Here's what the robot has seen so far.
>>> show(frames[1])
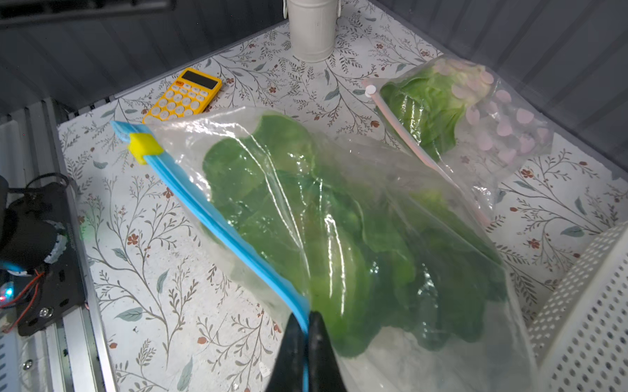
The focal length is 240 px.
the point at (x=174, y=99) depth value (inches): 16.4
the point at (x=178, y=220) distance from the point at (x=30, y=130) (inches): 13.7
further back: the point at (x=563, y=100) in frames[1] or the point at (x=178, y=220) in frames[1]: point at (x=563, y=100) in frames[1]
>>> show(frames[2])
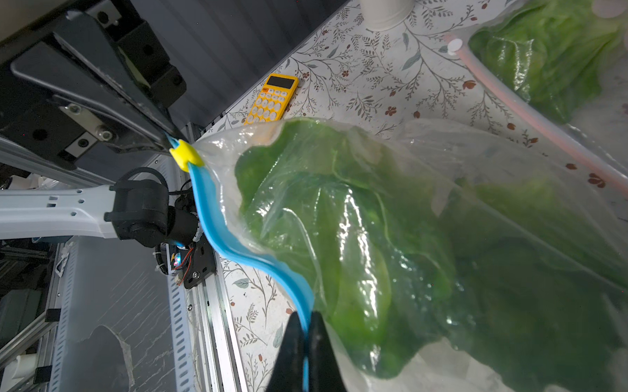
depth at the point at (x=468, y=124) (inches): 12.3
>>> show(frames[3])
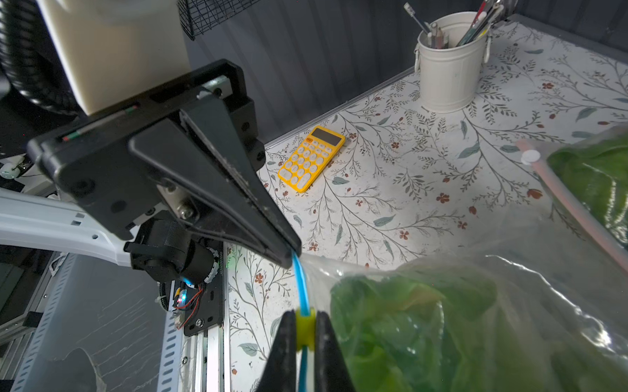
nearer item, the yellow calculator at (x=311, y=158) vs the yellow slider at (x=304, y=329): yellow slider
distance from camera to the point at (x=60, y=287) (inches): 22.3
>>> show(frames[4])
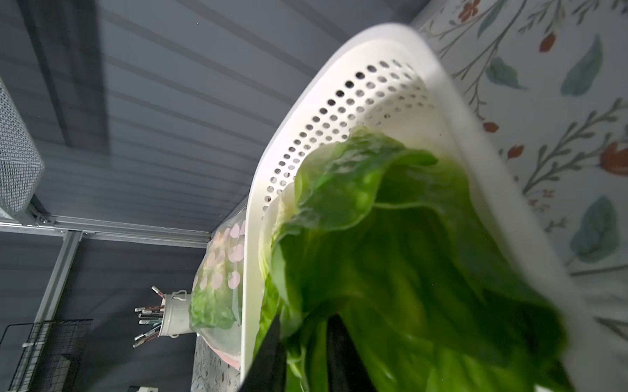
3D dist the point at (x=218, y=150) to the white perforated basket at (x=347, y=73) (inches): 13.0
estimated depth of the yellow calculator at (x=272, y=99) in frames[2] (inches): 18.8
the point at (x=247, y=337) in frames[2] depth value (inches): 13.7
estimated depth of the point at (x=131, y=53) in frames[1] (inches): 18.6
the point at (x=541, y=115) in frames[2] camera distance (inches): 8.9
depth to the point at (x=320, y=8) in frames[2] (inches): 22.2
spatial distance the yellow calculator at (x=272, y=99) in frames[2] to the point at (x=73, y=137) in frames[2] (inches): 14.9
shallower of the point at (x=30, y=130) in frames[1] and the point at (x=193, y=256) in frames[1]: point at (x=193, y=256) in frames[1]
